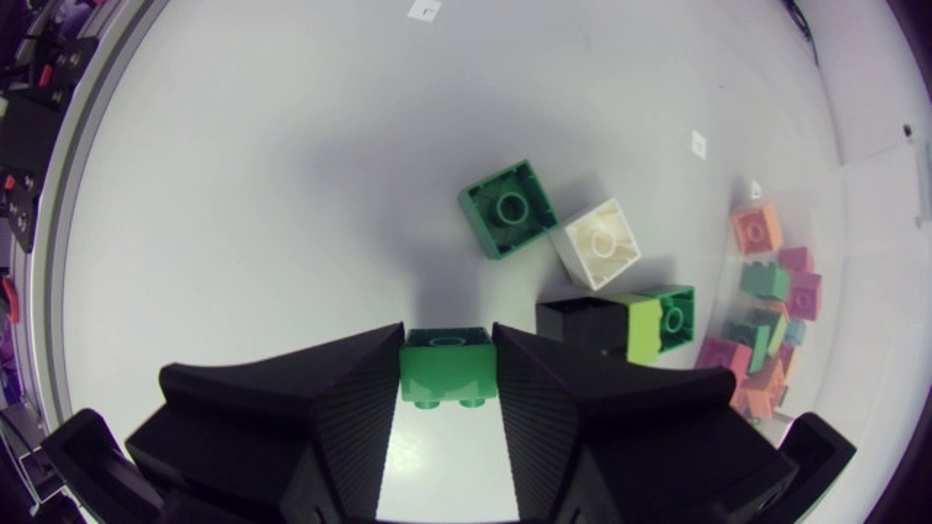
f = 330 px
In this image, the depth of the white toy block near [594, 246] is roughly 13.8cm.
